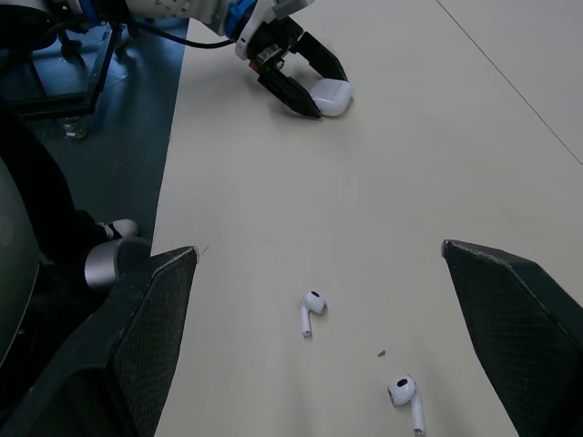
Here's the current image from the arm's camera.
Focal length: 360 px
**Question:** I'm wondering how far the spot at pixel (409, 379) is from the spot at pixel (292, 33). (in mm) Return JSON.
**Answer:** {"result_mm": 333}

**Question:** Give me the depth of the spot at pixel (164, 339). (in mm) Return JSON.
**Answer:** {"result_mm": 76}

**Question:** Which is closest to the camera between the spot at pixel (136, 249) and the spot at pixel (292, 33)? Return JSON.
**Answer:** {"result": "spot at pixel (292, 33)"}

